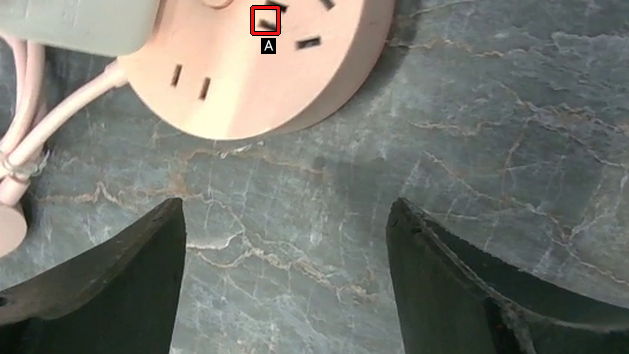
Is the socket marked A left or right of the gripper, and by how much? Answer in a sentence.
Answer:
That's 0.6 centimeters left.
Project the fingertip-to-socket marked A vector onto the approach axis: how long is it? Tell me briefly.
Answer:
Roughly 4.9 centimeters.
